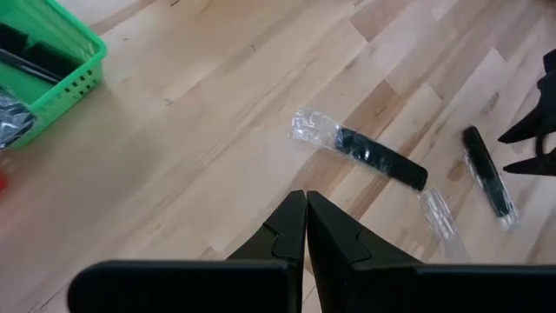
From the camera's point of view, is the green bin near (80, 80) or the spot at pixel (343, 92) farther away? spot at pixel (343, 92)
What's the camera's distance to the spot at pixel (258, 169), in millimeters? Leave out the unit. 286
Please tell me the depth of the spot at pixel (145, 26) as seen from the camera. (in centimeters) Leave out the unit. 27.3
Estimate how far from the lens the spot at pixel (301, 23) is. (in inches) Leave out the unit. 12.8
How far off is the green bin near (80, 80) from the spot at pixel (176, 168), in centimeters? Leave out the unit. 10.2
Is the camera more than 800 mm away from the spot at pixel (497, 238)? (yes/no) No
